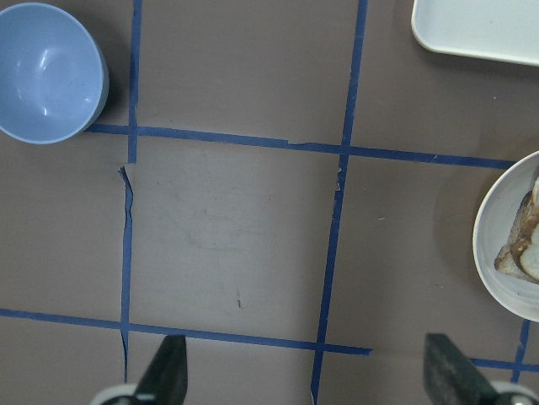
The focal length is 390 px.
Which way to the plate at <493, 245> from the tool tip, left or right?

right

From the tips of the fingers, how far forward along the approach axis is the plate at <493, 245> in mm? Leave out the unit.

283

